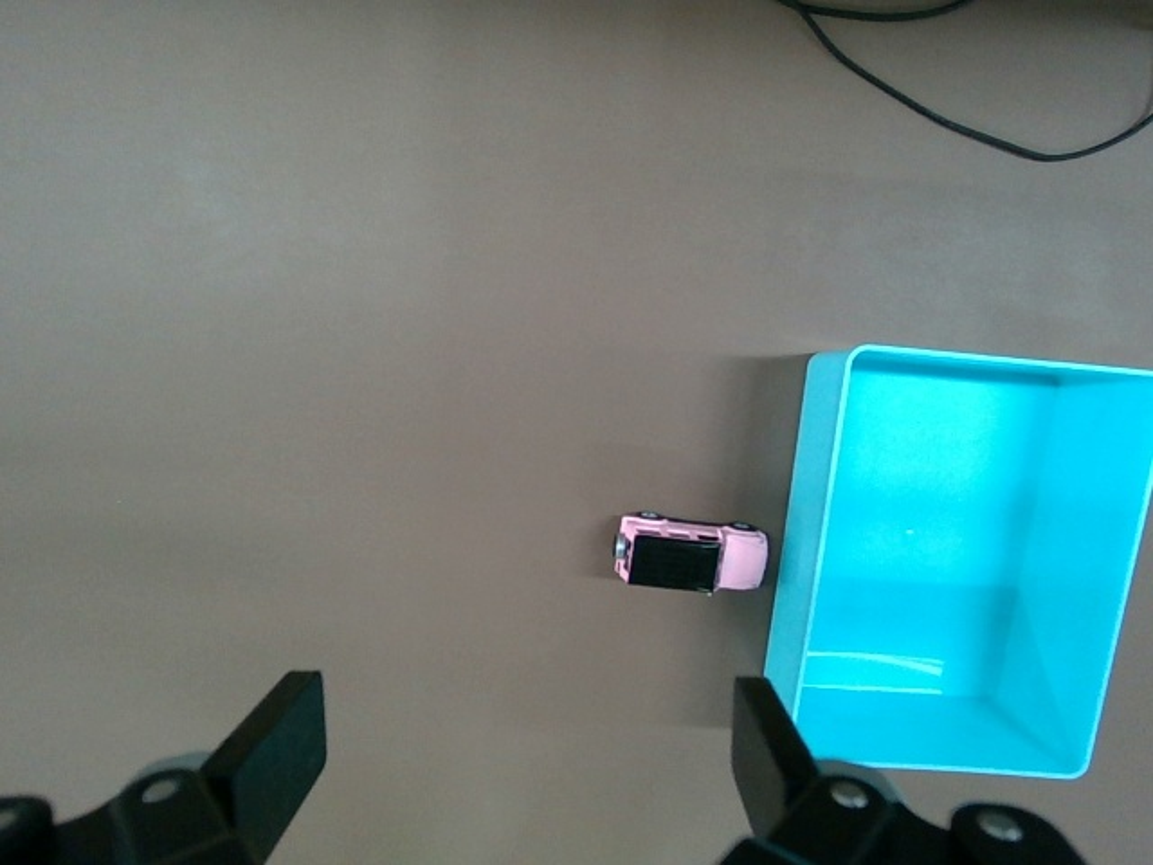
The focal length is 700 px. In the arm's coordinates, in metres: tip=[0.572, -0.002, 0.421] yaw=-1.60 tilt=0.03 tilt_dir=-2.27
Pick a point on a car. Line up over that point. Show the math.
Car: at (658, 550)
Spot straight below the gripper: (549, 438)
Gap right in the image ≈ 0.085 m
Gap up in the image ≈ -0.086 m
Image right, in the arm's axes = (cos(yaw), sin(yaw)) = (cos(-1.60), sin(-1.60)) = (-0.029, -1.000)
Image up, in the arm's axes = (-sin(yaw), cos(yaw)) = (1.000, -0.029)
Move = gap right × image right + gap up × image up = 0.085 × (-0.029, -1.000) + (-0.086) × (1.000, -0.029) = (-0.088, -0.083) m
Target = tip + move = (0.572, -0.002) + (-0.088, -0.083) = (0.484, -0.085) m
Length of the move = √((-0.088)² + (-0.083)²) = 0.121 m
Lined up already (within 0.02 m)? 0.121 ≥ 0.02, so no
